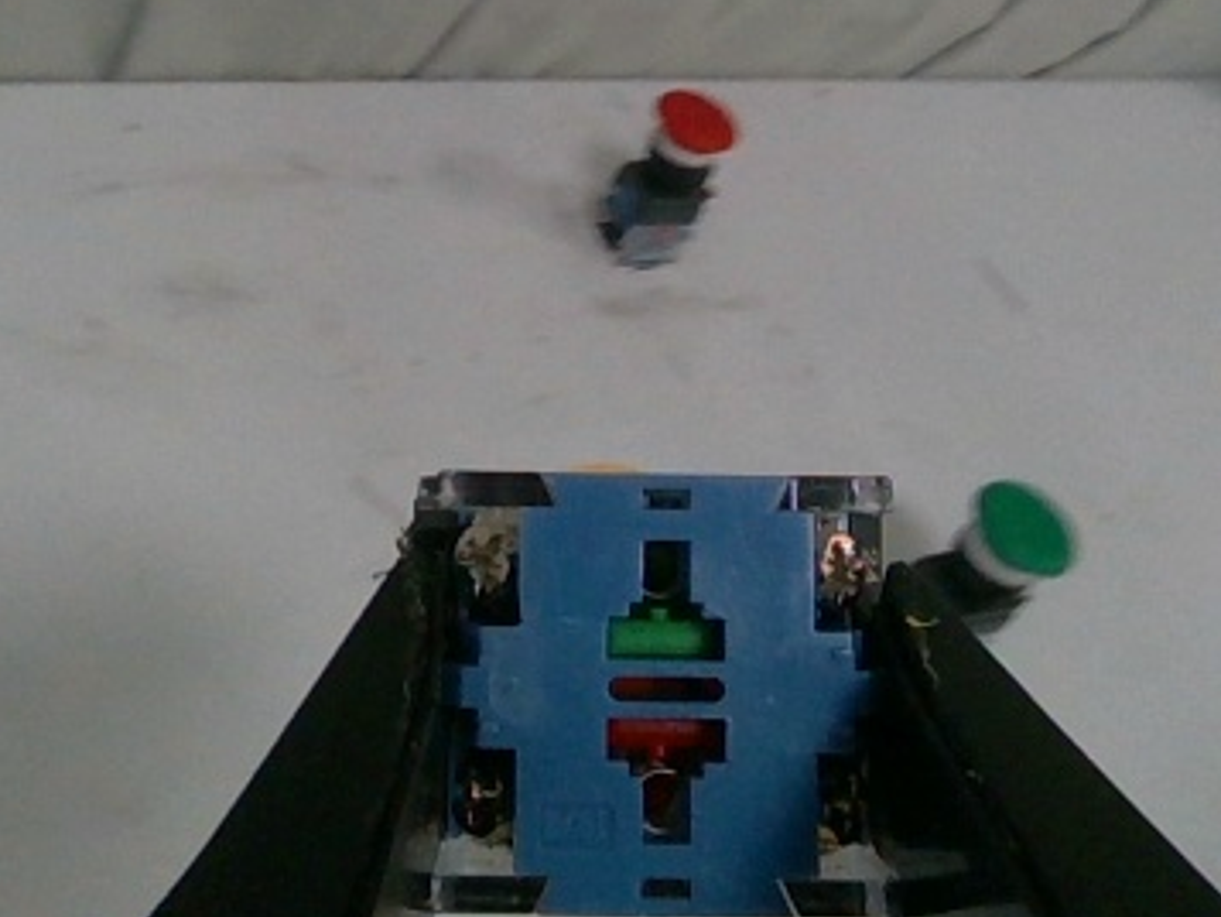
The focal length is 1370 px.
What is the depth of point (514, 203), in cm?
60.6
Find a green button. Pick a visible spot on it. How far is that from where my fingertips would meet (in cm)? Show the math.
Where the fingertips would meet: pixel (634, 558), depth ~ 10.2 cm
Green button: pixel (1027, 535), depth ~ 45.4 cm
Forward = object depth - fingertip depth = 45.4 - 10.2 = 35.2 cm
Right of the fingertips ~ 16.2 cm
Down from the fingertips ~ 6.7 cm
Total distance = sqrt(forward**2 + right**2 + down**2) = sqrt(35.2**2 + 16.2**2 + 6.7**2) = 39.3 cm
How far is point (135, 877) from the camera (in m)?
0.35
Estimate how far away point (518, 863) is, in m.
0.09
